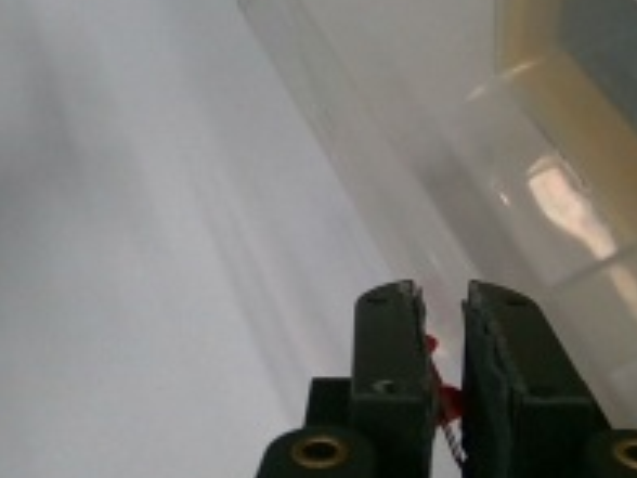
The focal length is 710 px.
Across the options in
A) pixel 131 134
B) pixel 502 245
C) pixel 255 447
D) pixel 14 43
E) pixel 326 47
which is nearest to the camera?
pixel 326 47

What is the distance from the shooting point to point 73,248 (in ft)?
0.914

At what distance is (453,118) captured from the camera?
279 millimetres

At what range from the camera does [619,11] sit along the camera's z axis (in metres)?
0.176

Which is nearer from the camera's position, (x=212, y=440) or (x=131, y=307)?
(x=212, y=440)

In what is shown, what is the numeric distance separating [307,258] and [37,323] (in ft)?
0.332

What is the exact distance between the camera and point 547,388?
0.237 ft

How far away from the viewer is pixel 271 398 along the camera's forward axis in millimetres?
231

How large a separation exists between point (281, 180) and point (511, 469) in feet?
0.706

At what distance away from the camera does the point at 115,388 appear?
24.4cm

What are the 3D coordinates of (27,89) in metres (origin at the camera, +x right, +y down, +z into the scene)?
(-0.130, -0.066, 0.331)

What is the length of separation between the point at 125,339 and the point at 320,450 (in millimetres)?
198

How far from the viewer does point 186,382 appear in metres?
0.240

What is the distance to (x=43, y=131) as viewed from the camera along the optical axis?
31.5cm

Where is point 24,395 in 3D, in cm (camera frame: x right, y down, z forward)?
(-10.1, 5.4, 24.9)

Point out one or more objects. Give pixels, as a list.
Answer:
- small red pin [443, 401]

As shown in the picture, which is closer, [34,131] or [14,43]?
[34,131]
